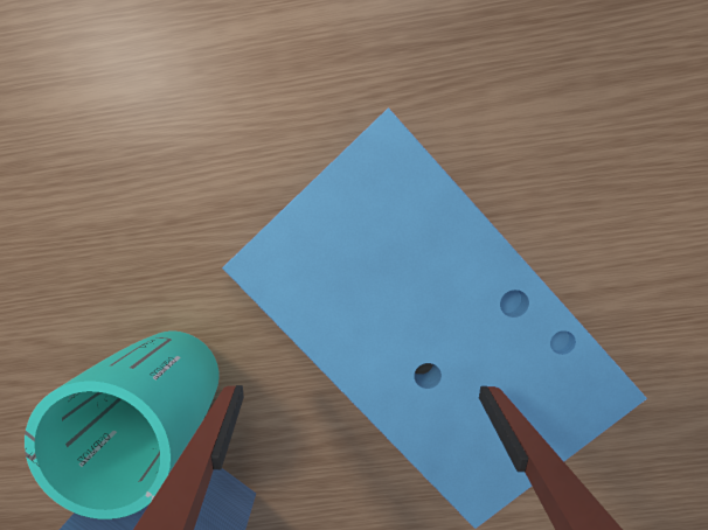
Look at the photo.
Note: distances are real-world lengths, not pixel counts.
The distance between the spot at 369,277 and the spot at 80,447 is 5 inches.
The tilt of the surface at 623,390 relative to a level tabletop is 0 degrees.
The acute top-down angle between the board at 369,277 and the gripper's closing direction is 47 degrees.
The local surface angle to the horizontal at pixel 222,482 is 90 degrees.
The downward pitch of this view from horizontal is 81 degrees.
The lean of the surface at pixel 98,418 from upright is 2 degrees.
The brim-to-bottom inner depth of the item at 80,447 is 2 inches.
